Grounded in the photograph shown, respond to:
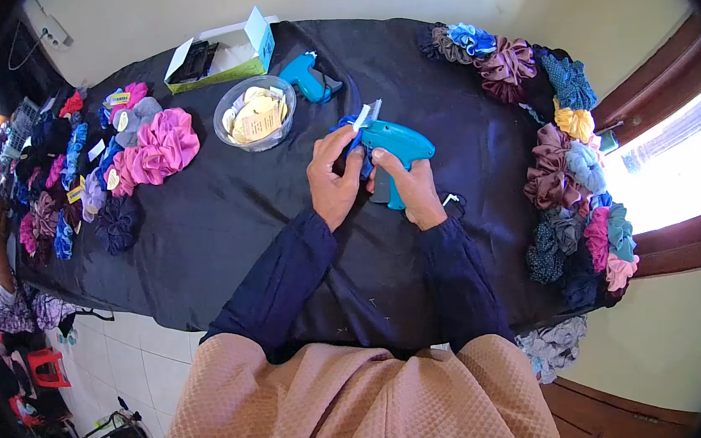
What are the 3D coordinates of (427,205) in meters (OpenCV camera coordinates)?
(0.103, -0.017, 0.334)

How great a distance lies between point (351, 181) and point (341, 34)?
413mm

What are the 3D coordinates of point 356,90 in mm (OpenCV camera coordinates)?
(11, -244, 449)

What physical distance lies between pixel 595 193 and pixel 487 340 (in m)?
0.37

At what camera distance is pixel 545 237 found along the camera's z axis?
0.36m

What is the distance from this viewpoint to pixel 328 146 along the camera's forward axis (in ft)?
1.11

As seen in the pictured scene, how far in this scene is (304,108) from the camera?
0.45 metres

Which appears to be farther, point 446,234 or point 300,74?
point 300,74

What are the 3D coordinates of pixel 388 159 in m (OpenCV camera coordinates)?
(0.050, -0.079, 0.334)

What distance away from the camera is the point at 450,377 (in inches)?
9.56

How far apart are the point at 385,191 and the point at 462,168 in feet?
0.51

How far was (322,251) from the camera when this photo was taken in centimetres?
34.8

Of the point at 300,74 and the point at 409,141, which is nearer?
the point at 409,141

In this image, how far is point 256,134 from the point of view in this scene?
0.41 m

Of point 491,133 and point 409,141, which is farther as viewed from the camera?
point 491,133

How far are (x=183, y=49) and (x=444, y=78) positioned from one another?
0.60 meters

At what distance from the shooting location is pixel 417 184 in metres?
0.33

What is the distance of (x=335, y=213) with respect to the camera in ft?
1.13

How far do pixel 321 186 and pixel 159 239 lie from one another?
339mm

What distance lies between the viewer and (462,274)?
0.33 metres

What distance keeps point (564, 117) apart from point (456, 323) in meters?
0.46
